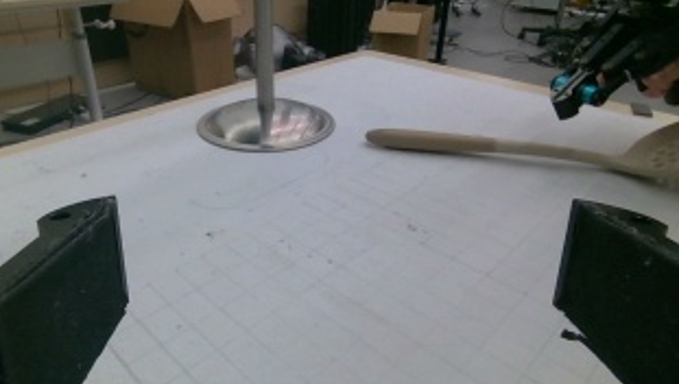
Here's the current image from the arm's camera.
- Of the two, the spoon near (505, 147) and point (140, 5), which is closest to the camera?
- Pretty sure it's the spoon near (505, 147).
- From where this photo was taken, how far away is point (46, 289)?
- Its depth is about 64 millimetres.
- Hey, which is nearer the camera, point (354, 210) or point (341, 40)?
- Pretty sure it's point (354, 210).
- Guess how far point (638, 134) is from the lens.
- 547 millimetres from the camera.
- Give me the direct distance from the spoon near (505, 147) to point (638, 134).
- About 185 millimetres, straight-line.
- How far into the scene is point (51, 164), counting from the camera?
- The depth is 415 millimetres.
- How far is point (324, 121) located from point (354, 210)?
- Around 180 millimetres.
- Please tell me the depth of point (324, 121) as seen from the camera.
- 525 millimetres.
